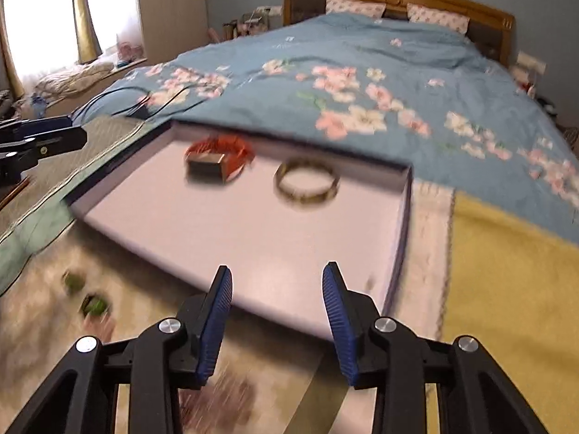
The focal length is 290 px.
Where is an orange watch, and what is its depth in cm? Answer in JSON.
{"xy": [213, 159], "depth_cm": 27.9}
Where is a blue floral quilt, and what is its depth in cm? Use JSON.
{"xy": [393, 90], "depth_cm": 72.7}
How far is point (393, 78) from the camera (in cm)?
79.3
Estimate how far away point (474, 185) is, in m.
0.401
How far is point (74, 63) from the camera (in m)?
1.839
